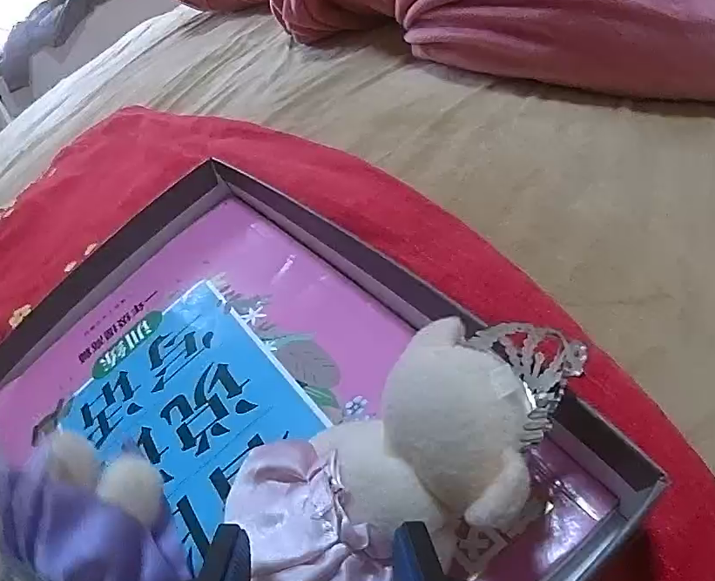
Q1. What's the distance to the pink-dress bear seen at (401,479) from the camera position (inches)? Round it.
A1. around 5 inches

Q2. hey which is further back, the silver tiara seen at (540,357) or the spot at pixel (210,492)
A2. the spot at pixel (210,492)

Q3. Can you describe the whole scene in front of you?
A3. I see a shallow dark-edged box resting on a red cloth, on top of what looks like a bed with a beige sheet. Inside it are pink and blue printed surfaces, with a pale plush toy in shiny pink fabric, part of a purple-clothed toy and a silver tiara lying over them. Pink bedding is bunched up in the background.

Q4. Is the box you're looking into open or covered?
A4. The box is open at the top.

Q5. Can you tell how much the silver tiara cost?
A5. No, I can't tell its price.

